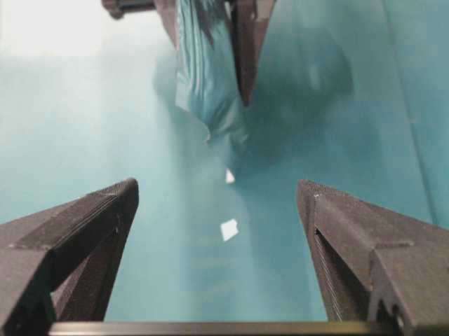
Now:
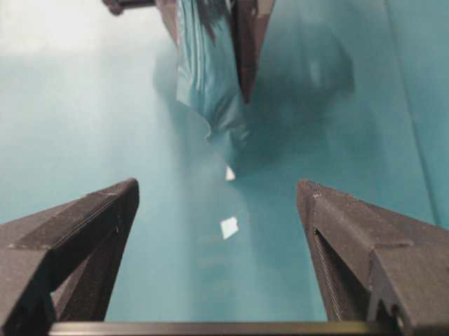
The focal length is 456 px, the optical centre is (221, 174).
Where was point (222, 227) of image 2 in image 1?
[221, 228]
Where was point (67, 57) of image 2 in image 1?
[68, 60]
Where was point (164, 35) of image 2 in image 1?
[164, 39]
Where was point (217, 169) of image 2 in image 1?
[217, 171]
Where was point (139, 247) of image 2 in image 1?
[140, 249]
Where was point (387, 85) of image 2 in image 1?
[386, 86]
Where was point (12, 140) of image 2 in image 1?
[14, 143]
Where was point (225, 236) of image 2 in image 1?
[225, 238]
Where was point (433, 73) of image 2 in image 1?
[431, 75]
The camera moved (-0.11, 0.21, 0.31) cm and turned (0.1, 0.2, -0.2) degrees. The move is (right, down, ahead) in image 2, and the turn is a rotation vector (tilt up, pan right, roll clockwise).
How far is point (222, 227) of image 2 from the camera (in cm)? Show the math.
Match in image 1: (221, 228)
Lens distortion: small
With the camera's turn undone = (221, 228) rotated by (-0.1, -0.2, 0.2) degrees = (219, 229)
Shift in x = 219 − 222 = -3 px, too small to triangulate
Estimated depth ≈ 34.6 cm
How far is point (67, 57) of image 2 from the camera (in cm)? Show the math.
Match in image 1: (68, 60)
Lens distortion: small
With the camera's turn undone = (68, 60) rotated by (-0.1, -0.2, 0.2) degrees = (67, 60)
Shift in y = 60 − 57 = 3 px, too small to triangulate
Estimated depth ≈ 38.3 cm
